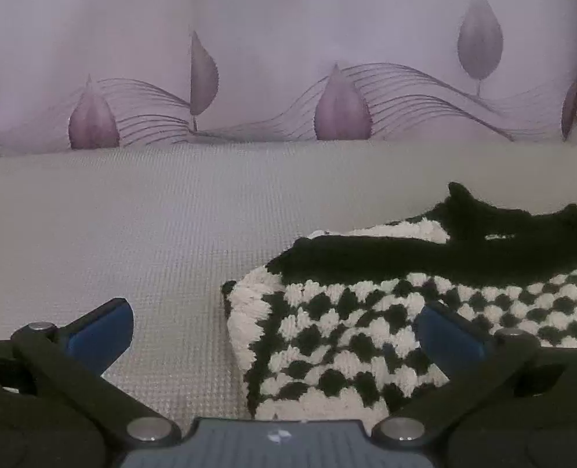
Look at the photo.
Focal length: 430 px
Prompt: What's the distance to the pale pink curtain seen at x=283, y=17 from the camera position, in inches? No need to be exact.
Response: 14 in.

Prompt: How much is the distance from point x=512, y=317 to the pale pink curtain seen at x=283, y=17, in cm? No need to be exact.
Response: 31 cm.

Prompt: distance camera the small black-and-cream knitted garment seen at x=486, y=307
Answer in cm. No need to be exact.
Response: 19 cm.

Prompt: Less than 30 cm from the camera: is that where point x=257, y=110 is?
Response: No.

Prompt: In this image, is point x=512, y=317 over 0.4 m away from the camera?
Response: No.

